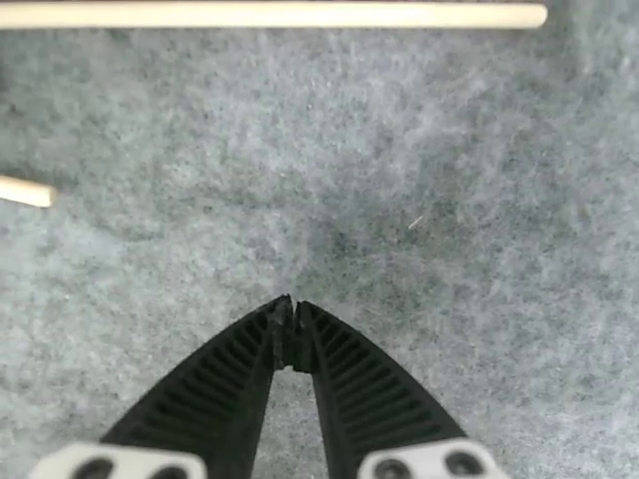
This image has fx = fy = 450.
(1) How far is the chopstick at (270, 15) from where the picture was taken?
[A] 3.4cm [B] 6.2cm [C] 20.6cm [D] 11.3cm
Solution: D
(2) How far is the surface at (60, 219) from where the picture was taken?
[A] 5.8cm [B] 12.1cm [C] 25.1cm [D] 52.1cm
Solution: B
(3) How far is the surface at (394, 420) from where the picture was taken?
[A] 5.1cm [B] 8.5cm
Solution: B
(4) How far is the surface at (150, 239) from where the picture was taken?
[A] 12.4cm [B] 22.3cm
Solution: A
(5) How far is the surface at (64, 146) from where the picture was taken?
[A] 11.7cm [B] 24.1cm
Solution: A
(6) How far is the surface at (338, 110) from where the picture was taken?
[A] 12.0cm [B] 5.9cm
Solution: A
